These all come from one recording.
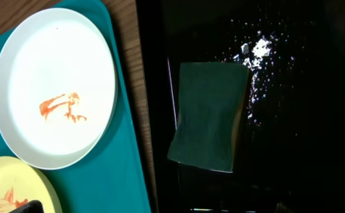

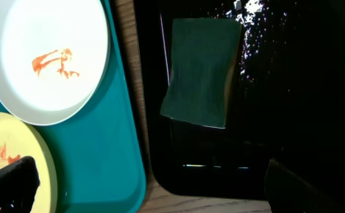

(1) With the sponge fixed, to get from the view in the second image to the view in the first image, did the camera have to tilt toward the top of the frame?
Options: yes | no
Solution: yes
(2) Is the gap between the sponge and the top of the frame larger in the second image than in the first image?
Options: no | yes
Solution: no
